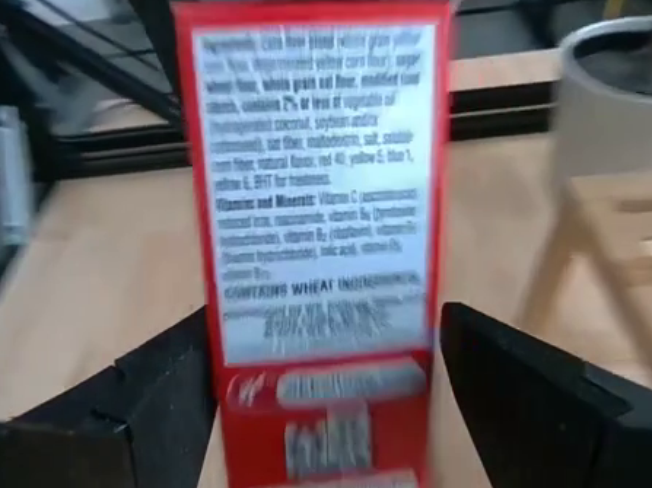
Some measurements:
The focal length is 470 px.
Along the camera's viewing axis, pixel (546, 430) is 0.07 meters out.
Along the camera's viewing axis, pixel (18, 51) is 0.47 meters out.
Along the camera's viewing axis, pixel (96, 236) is 0.50 meters out.
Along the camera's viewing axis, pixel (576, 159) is 0.41 meters out.
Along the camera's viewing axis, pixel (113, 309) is 0.43 meters out.
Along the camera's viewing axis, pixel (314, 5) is 0.07 meters out.
